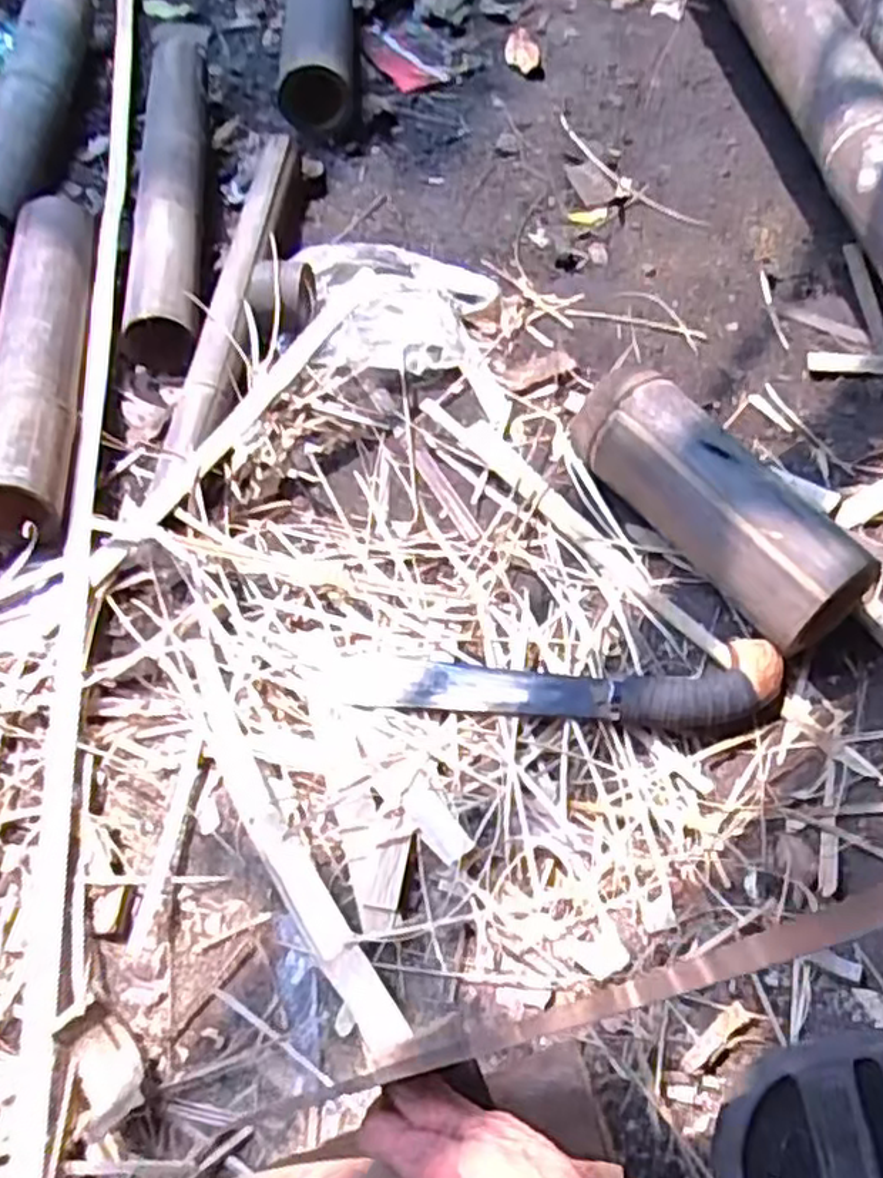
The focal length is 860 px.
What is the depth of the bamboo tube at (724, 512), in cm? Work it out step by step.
Endpoints: (591, 391), (843, 620)
True size ≈ 26.7 cm
Apparent size = √((843 - 591)² + (620 - 391)²) = 341 px
Depth = focal length · true size / apparent size = 860 · 26.7 / 341 = 67.3 cm
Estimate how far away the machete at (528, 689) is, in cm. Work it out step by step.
Endpoints: (328, 695), (784, 674)
True size ≈ 33.3 cm
Apparent size = √((784 - 328)² + (695 - 674)²) = 456 px
Depth = focal length · true size / apparent size = 860 · 33.3 / 456 = 62.8 cm
